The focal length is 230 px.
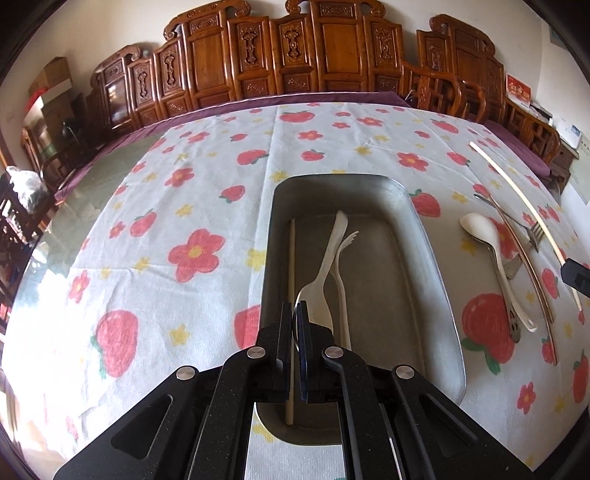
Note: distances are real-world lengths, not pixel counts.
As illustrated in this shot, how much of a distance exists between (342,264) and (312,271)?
29 millimetres

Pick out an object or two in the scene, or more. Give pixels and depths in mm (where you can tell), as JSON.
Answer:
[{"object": "grey tray", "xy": [435, 259]}, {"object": "pale fork", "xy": [343, 298], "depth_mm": 187}, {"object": "cream spoon", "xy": [325, 266], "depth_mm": 193}, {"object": "chopstick", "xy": [291, 295]}]

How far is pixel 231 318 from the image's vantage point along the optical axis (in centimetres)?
18.6

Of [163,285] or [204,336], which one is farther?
[163,285]

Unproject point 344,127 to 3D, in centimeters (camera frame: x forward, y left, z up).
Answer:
(39.5, -10.0, 24.5)

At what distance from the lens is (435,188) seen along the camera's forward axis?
0.883 feet

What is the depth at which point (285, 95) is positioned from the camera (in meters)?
0.942

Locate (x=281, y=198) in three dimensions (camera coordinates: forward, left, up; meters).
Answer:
(0.205, 0.012, 0.049)

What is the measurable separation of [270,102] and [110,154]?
0.716 metres

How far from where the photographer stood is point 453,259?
0.200m

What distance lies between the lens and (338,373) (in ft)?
0.237

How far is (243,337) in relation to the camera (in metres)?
0.175

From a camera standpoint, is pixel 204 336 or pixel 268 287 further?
pixel 204 336

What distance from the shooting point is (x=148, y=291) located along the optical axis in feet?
0.680

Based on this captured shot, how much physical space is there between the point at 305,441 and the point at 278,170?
312mm

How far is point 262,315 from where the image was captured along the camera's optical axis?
0.130m

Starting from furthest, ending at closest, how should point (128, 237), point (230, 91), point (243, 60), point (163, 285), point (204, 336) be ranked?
1. point (230, 91)
2. point (243, 60)
3. point (128, 237)
4. point (163, 285)
5. point (204, 336)

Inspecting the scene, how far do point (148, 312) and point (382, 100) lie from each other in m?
1.136
